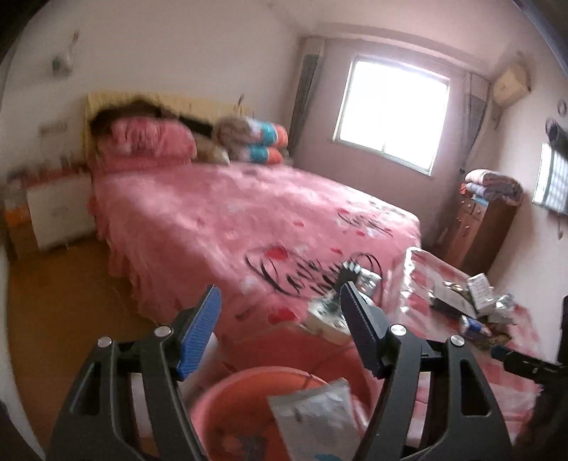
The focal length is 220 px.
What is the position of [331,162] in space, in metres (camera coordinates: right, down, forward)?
(0.697, -0.956, 2.851)

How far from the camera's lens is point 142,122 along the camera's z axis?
1007 mm

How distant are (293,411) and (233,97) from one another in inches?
103.64

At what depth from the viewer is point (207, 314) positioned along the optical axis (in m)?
0.10

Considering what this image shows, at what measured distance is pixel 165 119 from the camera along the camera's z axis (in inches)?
48.16

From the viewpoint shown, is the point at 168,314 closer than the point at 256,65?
Yes

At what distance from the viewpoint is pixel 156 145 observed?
111.3 centimetres

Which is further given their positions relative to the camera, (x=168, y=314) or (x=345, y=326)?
(x=168, y=314)

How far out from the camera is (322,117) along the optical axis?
8.970 ft

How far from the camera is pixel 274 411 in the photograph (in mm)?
179

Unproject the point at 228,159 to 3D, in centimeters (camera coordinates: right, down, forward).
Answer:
(-41.2, -56.8, 161.0)

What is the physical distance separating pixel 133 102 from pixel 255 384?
5.465 ft

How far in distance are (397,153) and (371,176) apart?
19.29 inches

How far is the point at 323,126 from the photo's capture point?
2767mm

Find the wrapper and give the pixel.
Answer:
(316, 422)

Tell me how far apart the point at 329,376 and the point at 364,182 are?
2724 mm

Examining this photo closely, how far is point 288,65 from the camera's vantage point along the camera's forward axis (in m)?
2.44

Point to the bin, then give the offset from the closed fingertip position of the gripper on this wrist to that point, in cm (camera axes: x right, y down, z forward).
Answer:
(231,408), offset (-7.0, 21.4, 9.5)

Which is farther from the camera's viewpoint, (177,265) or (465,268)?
(465,268)
